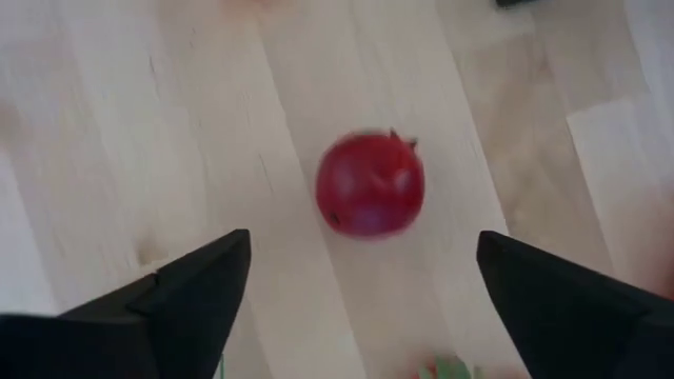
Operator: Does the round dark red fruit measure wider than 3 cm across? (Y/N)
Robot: Y.
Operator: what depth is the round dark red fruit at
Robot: 13.7 cm.
